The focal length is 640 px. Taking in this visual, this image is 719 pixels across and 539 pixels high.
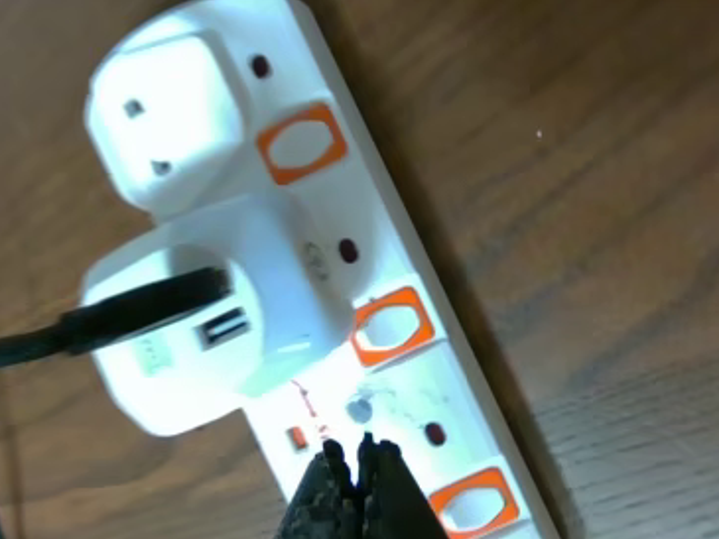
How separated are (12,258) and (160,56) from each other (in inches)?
4.80

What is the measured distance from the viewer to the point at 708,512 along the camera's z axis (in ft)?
0.58

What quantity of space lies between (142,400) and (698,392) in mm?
145

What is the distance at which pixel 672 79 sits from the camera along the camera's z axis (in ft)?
0.53

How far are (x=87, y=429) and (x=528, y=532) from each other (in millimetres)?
172

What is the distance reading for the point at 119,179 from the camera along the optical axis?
18.4 cm

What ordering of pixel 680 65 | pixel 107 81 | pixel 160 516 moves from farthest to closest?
1. pixel 160 516
2. pixel 107 81
3. pixel 680 65

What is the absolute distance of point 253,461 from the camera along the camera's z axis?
8.88 inches

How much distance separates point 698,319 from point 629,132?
0.05 meters

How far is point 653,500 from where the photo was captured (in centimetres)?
18.1

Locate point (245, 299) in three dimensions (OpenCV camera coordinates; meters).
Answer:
(-0.026, 0.007, 0.143)

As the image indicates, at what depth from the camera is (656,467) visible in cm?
17.9

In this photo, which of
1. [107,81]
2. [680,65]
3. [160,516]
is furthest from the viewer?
[160,516]

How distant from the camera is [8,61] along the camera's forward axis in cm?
23.0

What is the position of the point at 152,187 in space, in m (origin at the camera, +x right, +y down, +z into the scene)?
(-0.060, -0.024, 0.183)

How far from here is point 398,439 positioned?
0.17 m

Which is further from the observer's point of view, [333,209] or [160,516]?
[160,516]

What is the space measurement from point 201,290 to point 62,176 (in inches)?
4.92

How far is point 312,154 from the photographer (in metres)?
0.17

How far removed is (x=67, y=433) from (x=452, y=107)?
0.646 ft

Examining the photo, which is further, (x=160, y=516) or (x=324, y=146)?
(x=160, y=516)

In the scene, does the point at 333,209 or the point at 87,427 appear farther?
the point at 87,427

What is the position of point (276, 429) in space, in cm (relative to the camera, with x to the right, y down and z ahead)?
(-2.5, 4.8, 18.9)
